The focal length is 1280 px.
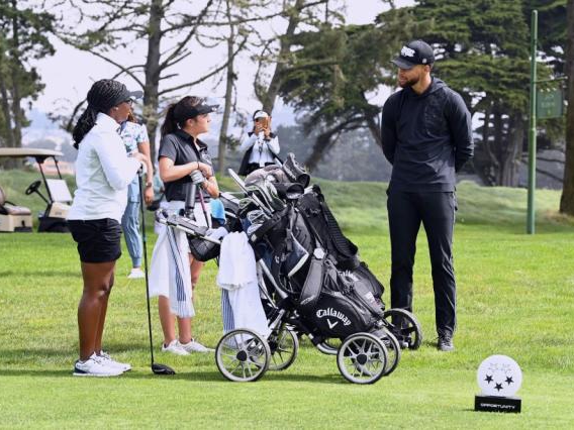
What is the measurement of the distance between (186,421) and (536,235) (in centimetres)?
1937

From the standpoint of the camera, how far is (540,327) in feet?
33.6

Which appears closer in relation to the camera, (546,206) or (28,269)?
(28,269)

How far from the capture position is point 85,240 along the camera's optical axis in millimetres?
7798

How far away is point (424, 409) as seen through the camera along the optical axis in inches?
246

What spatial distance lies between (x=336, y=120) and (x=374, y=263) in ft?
123

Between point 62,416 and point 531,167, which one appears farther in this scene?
point 531,167

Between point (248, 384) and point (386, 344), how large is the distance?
97 cm

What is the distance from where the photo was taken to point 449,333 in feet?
30.1

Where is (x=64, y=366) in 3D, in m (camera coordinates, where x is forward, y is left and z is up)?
(8.52, 1.48, -1.01)

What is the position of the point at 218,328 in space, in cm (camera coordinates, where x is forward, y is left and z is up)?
(1032, 55, -91)

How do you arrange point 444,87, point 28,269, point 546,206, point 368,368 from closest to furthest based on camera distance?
point 368,368 < point 444,87 < point 28,269 < point 546,206

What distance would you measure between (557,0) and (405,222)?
138 ft

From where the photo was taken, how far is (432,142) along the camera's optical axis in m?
8.94

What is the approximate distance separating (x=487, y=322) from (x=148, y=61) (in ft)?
91.0

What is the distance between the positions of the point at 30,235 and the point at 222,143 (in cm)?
2099

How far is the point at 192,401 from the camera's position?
6.59m

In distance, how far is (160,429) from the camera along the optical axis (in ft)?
18.8

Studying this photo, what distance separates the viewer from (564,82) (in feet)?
144

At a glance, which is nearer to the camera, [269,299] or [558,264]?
[269,299]

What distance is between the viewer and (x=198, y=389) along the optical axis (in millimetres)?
7141

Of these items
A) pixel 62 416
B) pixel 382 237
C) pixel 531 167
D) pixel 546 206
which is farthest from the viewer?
pixel 546 206

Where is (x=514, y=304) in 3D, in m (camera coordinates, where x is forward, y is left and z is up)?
(11.80, -2.10, -0.82)
